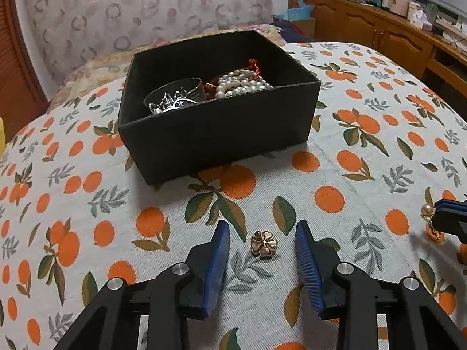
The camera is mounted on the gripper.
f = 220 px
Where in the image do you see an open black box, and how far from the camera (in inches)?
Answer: [224, 127], 5.3 inches
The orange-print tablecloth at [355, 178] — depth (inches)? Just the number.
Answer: 6.3
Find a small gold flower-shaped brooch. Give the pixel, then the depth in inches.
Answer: [264, 243], 4.8 inches
